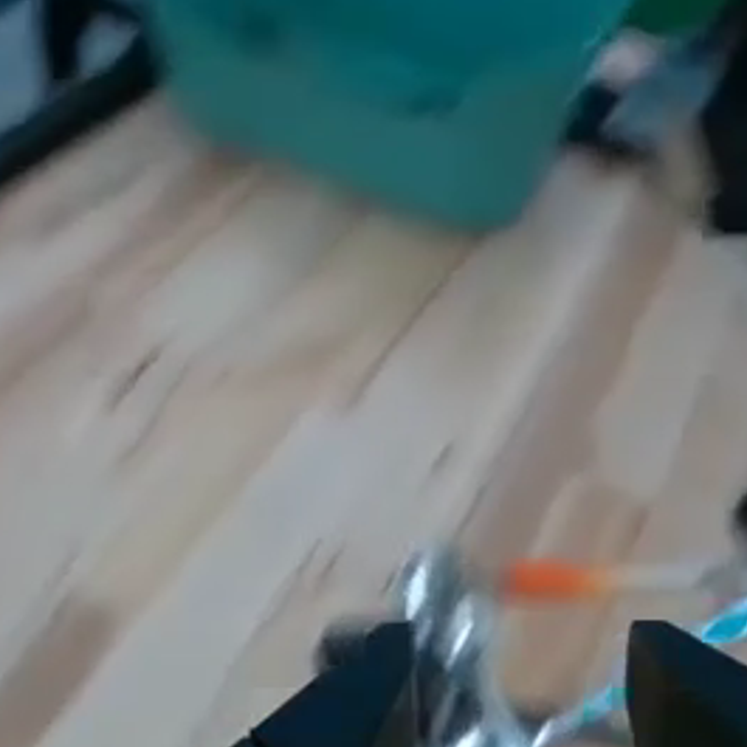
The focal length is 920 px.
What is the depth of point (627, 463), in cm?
47.1
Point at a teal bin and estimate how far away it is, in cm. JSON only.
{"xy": [435, 54], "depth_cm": 64.3}
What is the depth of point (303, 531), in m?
0.412
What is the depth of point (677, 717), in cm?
8.8
